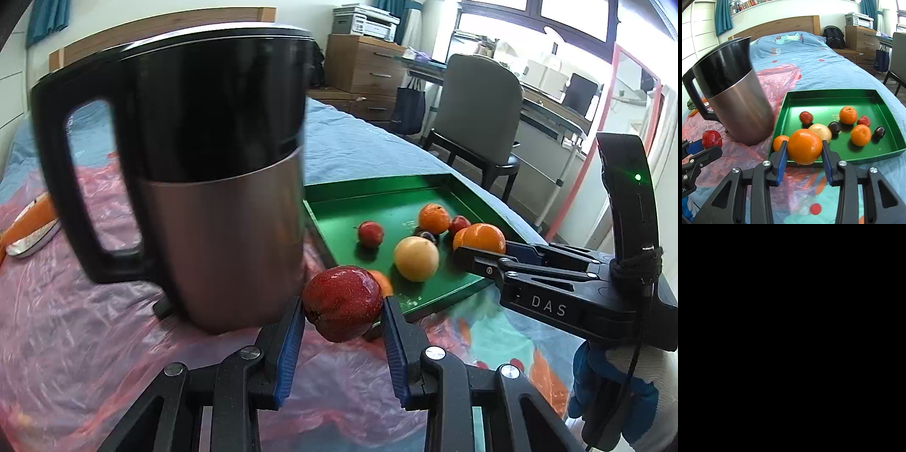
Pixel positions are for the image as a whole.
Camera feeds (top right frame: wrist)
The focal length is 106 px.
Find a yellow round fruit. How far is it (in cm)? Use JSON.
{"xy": [822, 131], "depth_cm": 19.7}
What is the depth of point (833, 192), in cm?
14.5
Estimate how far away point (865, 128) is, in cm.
18.7
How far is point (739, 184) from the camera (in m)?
0.054
